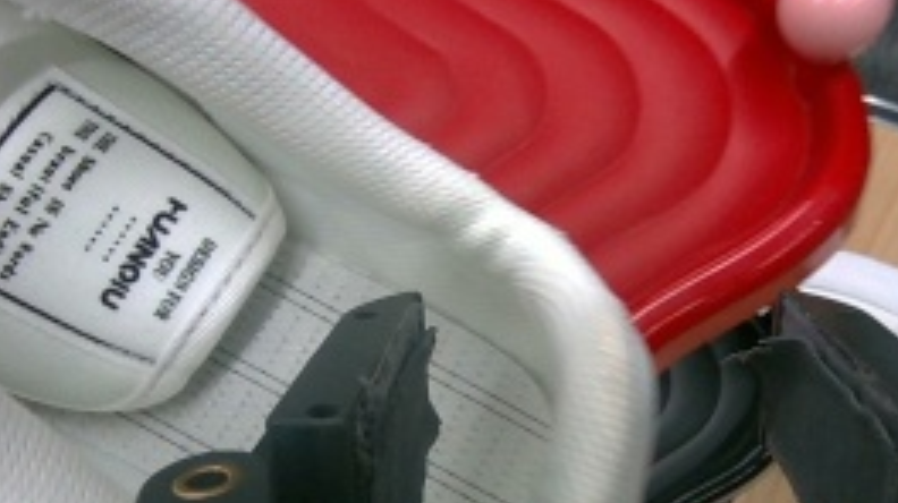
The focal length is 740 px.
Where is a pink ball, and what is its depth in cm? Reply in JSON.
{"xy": [831, 15], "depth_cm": 20.3}
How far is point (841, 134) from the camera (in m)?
0.216
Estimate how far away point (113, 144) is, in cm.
15.0
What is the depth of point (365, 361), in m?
0.090
